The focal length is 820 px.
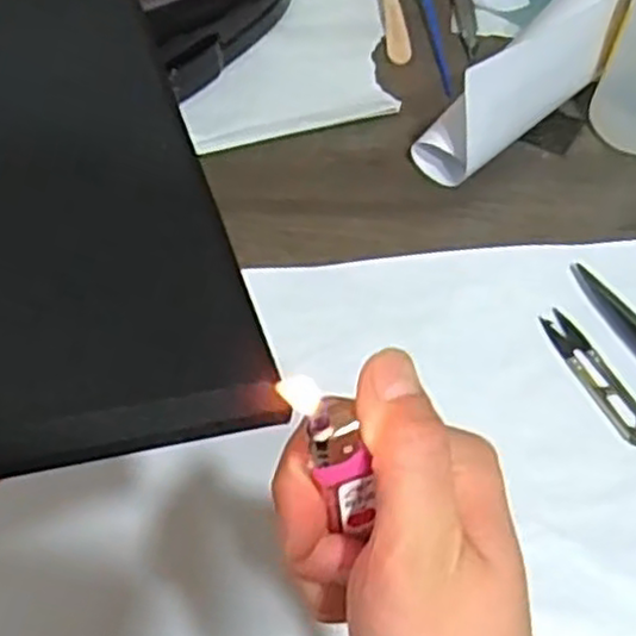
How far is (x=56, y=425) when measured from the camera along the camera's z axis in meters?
0.20

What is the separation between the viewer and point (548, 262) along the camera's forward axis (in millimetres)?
566

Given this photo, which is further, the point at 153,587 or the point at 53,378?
the point at 153,587

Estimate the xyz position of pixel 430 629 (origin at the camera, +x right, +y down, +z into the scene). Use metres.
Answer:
(0.029, 0.079, 0.208)

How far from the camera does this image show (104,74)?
0.31 metres

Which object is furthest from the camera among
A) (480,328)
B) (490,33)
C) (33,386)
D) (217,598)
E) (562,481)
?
(490,33)

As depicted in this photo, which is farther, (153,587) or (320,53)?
(320,53)

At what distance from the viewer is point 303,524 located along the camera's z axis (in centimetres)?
23.0

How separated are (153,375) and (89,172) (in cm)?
10.4

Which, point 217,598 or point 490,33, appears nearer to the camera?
point 217,598

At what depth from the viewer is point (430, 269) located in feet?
1.82

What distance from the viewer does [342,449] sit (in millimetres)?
223

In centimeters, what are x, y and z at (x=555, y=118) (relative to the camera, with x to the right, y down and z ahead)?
(18.4, -15.5, 65.2)

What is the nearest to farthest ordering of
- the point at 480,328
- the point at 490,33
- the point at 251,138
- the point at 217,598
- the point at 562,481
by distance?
1. the point at 217,598
2. the point at 562,481
3. the point at 480,328
4. the point at 251,138
5. the point at 490,33

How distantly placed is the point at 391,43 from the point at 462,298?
0.26m

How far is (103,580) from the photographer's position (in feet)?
1.45

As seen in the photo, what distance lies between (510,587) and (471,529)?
1.8 centimetres

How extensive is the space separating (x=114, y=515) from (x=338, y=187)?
29.0 centimetres

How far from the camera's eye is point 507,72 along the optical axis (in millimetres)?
551

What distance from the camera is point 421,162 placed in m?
0.61

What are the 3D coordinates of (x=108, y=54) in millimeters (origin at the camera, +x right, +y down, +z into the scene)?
(-79, -100, 312)

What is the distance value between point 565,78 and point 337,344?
26.8 cm

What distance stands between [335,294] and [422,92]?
0.723ft
